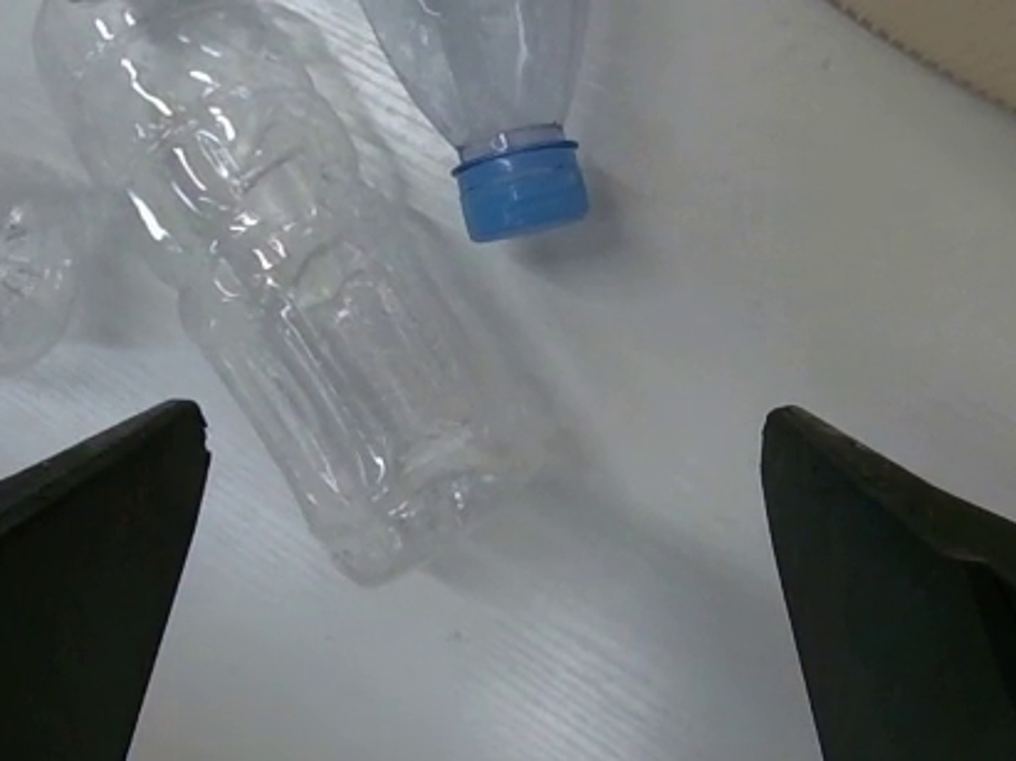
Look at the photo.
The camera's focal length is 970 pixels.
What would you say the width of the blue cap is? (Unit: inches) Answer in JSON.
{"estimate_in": 0.8}
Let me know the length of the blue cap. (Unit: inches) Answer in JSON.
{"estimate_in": 1.2}
